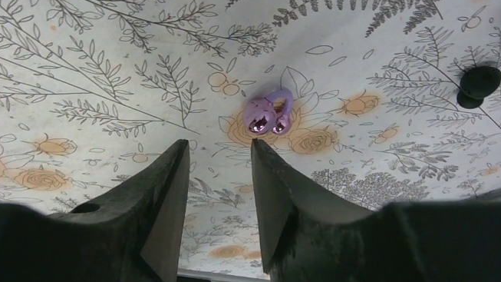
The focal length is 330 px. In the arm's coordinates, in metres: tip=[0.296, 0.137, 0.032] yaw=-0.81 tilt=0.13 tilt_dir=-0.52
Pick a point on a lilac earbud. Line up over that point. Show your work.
Lilac earbud: at (262, 120)
Going straight down, the gripper lands at: (212, 98)
Gap right in the image ~ 0.024 m
Gap up in the image ~ -0.008 m
Image right, in the arm's axes = (cos(yaw), sin(yaw)) = (cos(-0.81), sin(-0.81)) = (0.689, -0.724)
Image up, in the arm's axes = (-sin(yaw), cos(yaw)) = (0.724, 0.689)
Move = gap right * image right + gap up * image up = 0.024 * (0.689, -0.724) + (-0.008) * (0.724, 0.689) = (0.011, -0.023) m
New position = tip + move = (0.296, 0.137) + (0.011, -0.023) = (0.307, 0.114) m
Length of the move = sqrt(0.011**2 + (-0.023)**2) = 0.025 m
Already lined up (within 0.02 m)? 0.025 >= 0.02, so no
